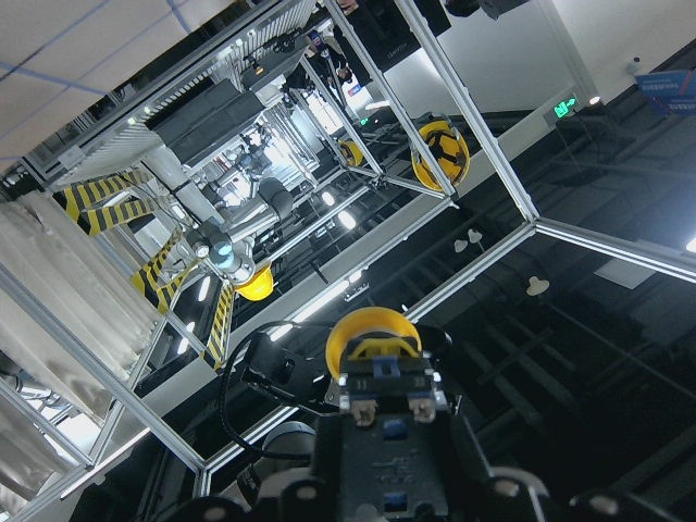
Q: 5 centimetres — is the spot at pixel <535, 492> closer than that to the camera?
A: No.
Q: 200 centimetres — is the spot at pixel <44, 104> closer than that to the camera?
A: Yes.
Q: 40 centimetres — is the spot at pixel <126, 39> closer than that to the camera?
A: No.
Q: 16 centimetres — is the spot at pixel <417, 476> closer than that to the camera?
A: Yes.
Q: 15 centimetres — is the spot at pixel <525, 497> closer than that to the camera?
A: Yes.
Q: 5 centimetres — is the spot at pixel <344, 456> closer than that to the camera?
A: No.
